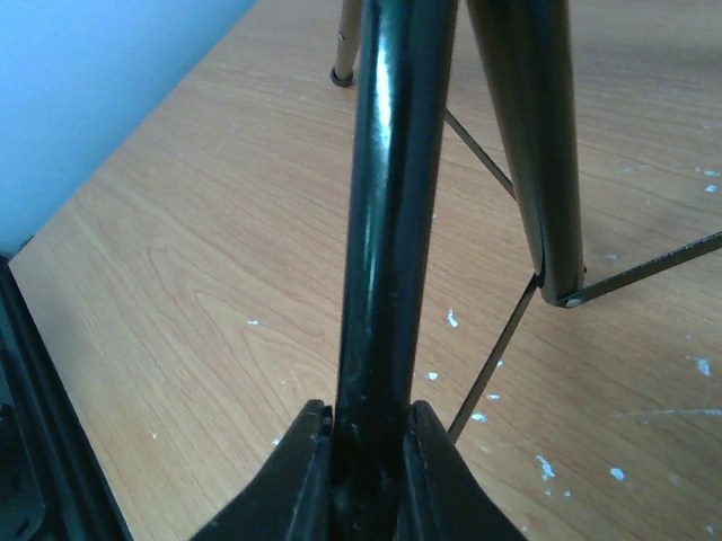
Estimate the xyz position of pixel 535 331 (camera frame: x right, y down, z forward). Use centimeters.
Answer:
(8.3, 3.0, 21.0)

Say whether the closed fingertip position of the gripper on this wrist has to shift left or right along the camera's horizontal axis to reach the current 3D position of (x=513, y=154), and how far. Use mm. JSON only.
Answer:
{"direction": "right", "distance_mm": 42}

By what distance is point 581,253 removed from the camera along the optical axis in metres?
0.172

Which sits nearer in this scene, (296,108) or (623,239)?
(623,239)

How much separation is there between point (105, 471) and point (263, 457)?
0.121 metres

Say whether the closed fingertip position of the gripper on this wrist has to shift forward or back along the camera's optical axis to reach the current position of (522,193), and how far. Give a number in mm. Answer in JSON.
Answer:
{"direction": "forward", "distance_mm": 45}

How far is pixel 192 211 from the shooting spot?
0.377 meters

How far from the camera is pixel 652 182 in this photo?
221mm

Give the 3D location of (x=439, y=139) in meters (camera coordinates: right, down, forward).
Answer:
(0.012, -0.019, 0.066)

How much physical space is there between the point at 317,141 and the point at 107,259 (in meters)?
0.221

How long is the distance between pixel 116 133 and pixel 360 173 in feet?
2.038

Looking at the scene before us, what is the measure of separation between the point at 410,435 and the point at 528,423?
14.2cm

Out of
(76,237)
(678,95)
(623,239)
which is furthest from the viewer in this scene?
(76,237)

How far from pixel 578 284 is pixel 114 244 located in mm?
388

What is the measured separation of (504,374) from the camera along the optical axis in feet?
0.679

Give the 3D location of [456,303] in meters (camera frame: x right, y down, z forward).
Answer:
(0.051, 0.019, 0.234)

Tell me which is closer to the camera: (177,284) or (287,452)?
(287,452)

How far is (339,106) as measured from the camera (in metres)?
0.362

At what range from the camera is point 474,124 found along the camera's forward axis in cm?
29.1

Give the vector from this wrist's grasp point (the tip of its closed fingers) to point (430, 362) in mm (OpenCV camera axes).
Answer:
(34, 15, 129)

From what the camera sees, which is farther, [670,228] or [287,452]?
[670,228]

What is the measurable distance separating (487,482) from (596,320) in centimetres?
8.8

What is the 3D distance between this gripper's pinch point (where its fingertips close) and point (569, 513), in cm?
12.7

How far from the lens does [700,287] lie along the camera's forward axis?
7.46 inches

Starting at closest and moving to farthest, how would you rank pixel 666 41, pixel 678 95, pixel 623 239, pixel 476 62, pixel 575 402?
pixel 575 402 → pixel 623 239 → pixel 678 95 → pixel 666 41 → pixel 476 62

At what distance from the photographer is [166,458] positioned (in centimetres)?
26.4

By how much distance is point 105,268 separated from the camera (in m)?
0.392
